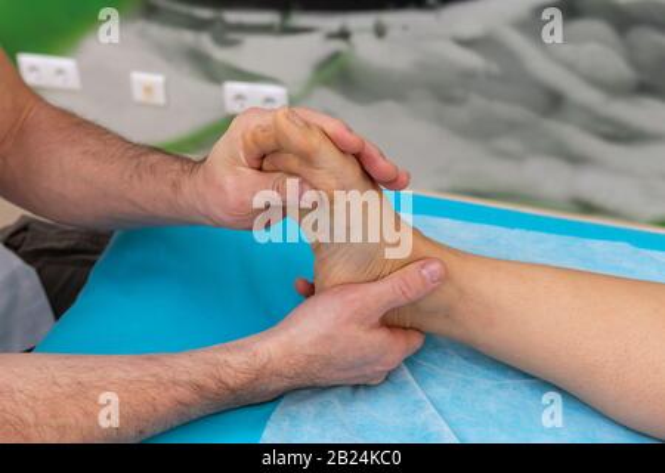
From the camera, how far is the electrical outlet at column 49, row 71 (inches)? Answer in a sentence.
The estimated depth of the electrical outlet at column 49, row 71 from the camera is 92.1 inches.

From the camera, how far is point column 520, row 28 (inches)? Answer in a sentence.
The estimated depth of point column 520, row 28 from the camera is 75.0 inches.

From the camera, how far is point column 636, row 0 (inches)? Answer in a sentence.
The estimated depth of point column 636, row 0 from the camera is 71.1 inches.

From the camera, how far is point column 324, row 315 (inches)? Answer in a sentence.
The estimated depth of point column 324, row 315 from the camera is 56.4 inches.

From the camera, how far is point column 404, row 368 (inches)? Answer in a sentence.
The estimated depth of point column 404, row 368 from the camera is 59.1 inches.

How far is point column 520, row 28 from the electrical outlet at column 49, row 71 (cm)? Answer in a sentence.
The distance from point column 520, row 28 to the electrical outlet at column 49, row 71 is 105.2 centimetres.

